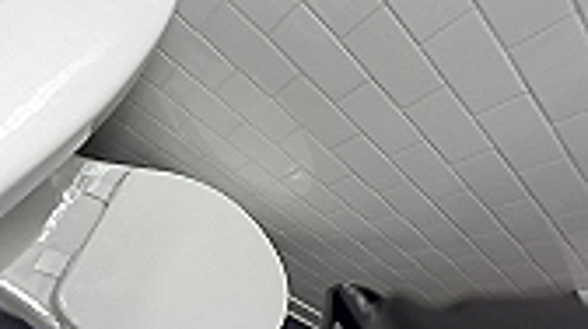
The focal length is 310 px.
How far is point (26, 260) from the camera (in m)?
0.453
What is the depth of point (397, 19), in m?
0.407
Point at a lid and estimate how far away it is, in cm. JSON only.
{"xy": [176, 267], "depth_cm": 58.8}
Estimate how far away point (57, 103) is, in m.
0.207
